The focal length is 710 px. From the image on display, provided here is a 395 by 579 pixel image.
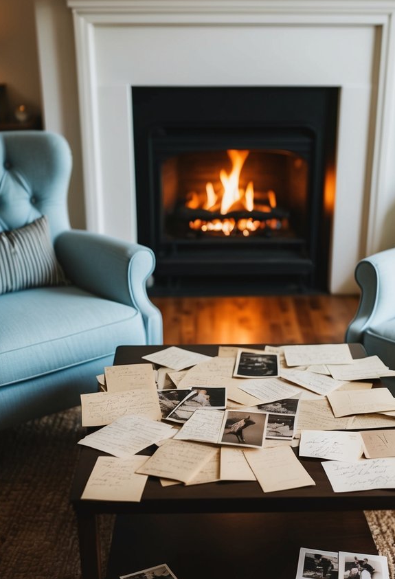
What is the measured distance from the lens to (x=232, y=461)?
1525 mm

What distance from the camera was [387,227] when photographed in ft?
11.3

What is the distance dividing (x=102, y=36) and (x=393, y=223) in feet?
5.34

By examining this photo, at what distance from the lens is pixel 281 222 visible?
3703mm

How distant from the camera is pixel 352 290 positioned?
3.59 metres

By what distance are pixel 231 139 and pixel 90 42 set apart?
779 mm

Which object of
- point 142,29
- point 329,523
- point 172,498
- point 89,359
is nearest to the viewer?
point 172,498

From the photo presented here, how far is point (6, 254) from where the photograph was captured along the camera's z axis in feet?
7.86

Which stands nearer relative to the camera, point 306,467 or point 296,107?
point 306,467

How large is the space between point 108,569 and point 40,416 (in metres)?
0.63

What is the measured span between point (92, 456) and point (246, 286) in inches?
86.8

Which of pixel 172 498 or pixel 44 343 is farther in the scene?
pixel 44 343

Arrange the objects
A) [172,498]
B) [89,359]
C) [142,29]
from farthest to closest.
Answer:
[142,29]
[89,359]
[172,498]

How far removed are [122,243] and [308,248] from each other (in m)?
1.44

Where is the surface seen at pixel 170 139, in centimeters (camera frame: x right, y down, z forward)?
(-13, -72, 341)

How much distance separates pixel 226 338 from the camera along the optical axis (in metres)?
3.10

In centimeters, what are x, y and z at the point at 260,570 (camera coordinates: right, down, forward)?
(15, 66, 167)

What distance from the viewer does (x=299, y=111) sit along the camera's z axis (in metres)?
3.36

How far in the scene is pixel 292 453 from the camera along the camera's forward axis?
155 centimetres

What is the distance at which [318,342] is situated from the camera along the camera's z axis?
304cm

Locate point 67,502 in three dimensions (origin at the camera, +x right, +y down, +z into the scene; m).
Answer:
(-0.37, 0.61, 2.05)

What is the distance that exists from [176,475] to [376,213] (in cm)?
228
